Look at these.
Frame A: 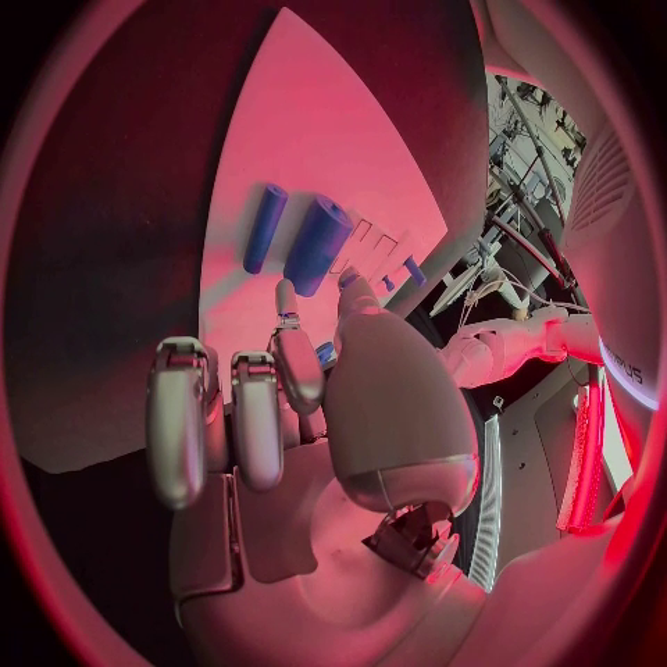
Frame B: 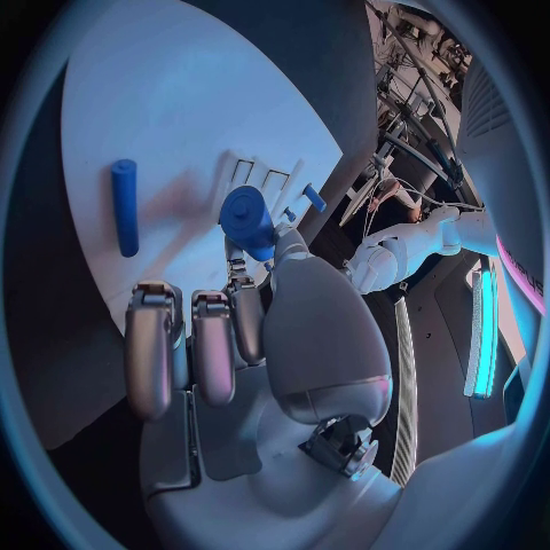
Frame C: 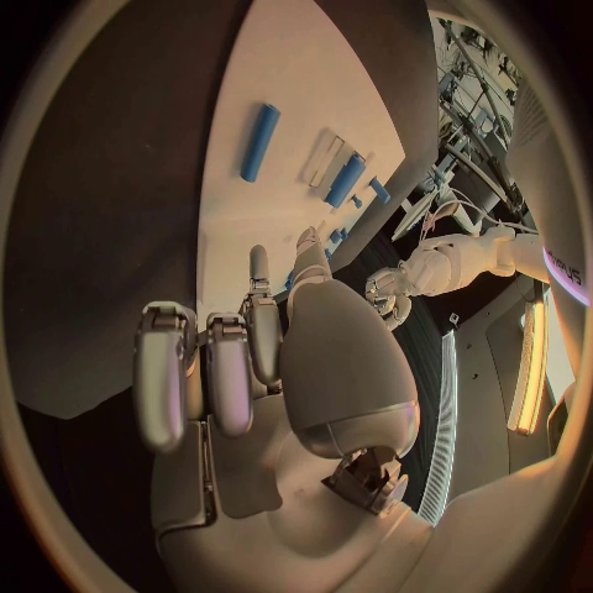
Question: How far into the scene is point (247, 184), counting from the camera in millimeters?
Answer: 140

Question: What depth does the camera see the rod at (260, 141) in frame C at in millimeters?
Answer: 99

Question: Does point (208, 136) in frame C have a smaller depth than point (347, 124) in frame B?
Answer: yes

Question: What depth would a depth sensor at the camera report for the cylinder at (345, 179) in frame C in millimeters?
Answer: 175

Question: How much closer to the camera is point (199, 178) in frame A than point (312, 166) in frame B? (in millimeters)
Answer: 141

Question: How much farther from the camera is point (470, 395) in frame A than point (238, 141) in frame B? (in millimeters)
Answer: 2143

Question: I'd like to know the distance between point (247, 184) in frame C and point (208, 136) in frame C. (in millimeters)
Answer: 55

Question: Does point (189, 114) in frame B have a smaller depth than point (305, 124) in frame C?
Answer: yes

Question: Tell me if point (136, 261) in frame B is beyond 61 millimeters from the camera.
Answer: yes

